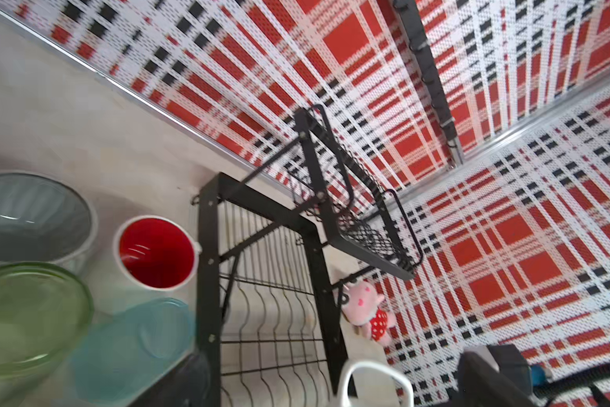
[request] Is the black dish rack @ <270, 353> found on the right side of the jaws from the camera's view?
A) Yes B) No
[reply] B) No
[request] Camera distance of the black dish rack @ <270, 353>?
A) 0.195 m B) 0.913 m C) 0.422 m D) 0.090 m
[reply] C) 0.422 m
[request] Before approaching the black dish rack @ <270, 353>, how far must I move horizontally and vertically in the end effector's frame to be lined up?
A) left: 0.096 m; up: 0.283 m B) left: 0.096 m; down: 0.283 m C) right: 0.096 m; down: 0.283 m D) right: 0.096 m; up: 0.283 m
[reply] B) left: 0.096 m; down: 0.283 m
